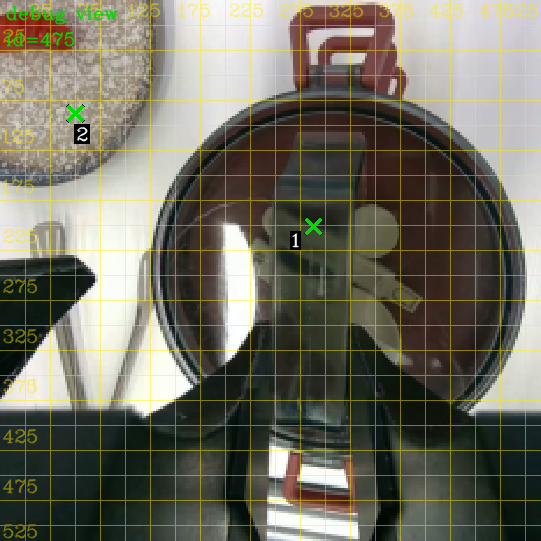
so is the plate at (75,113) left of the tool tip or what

yep

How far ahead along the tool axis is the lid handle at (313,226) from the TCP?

about 1.0 centimetres

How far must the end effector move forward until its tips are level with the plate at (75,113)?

about 30.6 centimetres

